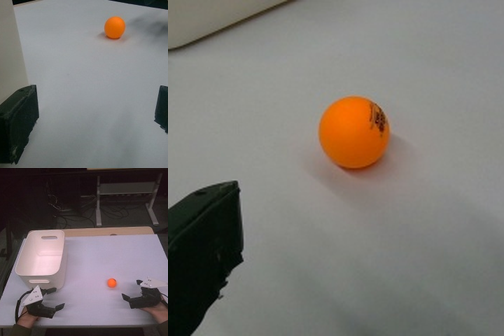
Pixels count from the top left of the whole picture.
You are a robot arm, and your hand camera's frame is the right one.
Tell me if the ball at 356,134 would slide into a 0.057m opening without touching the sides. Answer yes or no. yes
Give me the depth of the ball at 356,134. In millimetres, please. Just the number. 156
